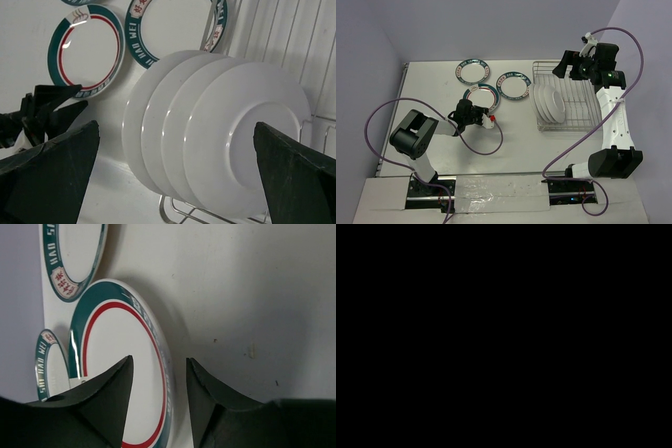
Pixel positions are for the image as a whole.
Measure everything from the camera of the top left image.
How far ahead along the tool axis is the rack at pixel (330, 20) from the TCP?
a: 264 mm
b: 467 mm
a

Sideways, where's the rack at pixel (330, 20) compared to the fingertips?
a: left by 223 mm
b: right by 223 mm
b

